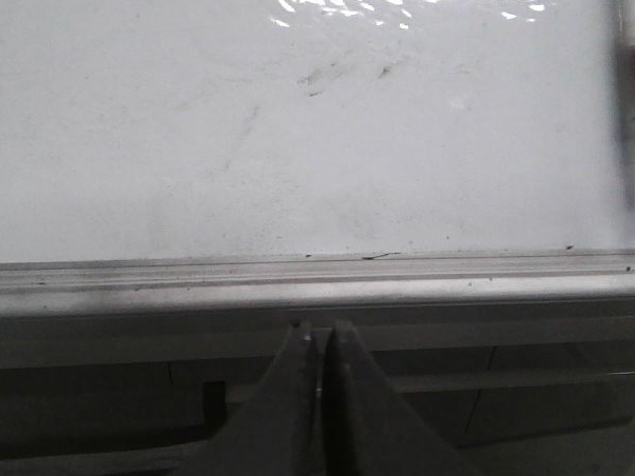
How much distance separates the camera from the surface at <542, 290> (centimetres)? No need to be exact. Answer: Estimated at 21 cm.
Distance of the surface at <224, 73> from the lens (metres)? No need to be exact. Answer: Looks like 0.21 m.
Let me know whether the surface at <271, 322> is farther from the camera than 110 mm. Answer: Yes
